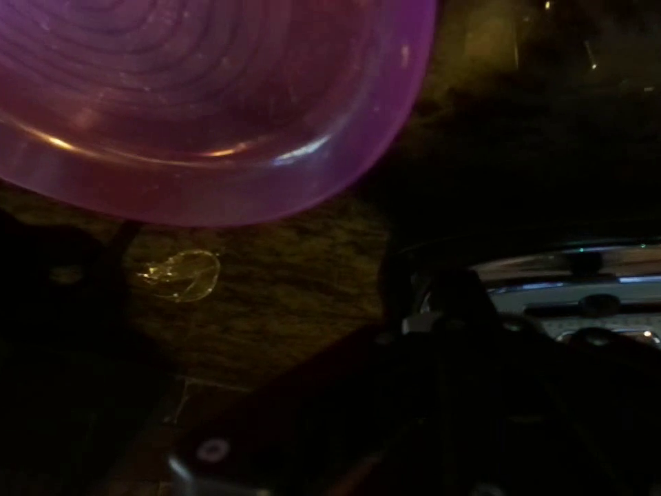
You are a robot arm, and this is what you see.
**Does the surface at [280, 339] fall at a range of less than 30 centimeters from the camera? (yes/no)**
no

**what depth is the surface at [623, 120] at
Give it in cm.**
17.0 centimeters

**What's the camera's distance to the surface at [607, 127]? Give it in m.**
0.174 meters

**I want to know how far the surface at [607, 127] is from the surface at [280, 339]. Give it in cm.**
28.4 centimeters

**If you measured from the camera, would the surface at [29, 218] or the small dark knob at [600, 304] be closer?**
the small dark knob at [600, 304]

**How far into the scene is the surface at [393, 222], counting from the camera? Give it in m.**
0.239 meters

